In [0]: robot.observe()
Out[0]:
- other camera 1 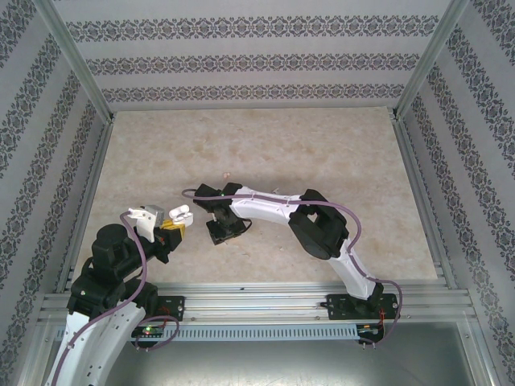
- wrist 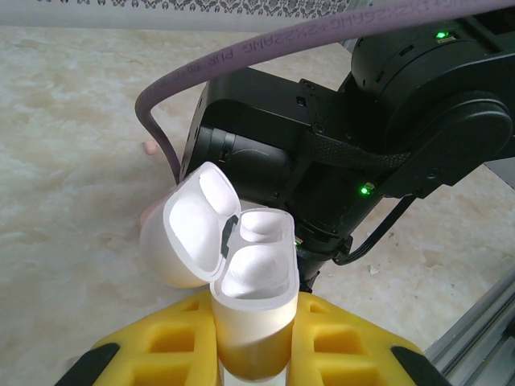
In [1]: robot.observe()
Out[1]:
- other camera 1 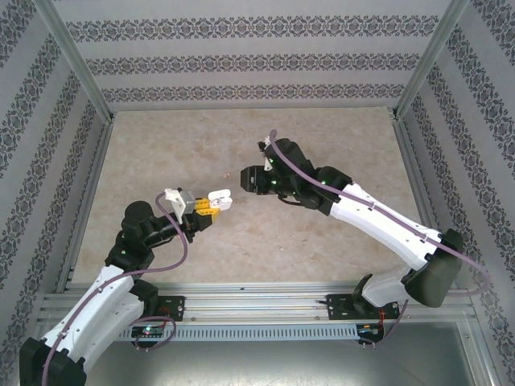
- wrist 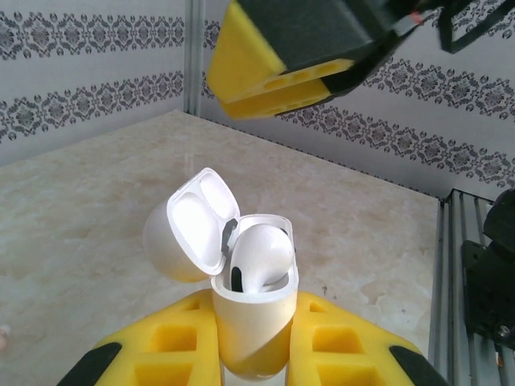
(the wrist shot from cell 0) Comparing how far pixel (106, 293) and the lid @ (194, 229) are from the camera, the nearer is the lid @ (194, 229).
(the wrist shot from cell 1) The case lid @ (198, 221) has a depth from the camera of 7.8 cm.
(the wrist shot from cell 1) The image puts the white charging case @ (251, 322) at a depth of 6.9 cm.
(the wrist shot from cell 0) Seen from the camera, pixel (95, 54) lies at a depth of 52.5 cm.
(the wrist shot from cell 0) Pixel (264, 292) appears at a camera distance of 7.6 cm.
